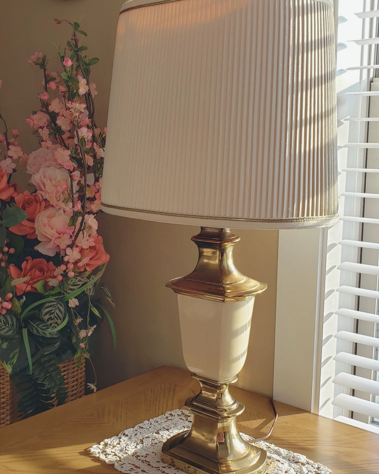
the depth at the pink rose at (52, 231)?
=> The pink rose at (52, 231) has a depth from the camera of 1.57 m.
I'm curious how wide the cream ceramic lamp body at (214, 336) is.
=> From the image, the width of the cream ceramic lamp body at (214, 336) is estimated at 0.14 m.
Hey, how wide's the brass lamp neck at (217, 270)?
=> The estimated width of the brass lamp neck at (217, 270) is 0.14 m.
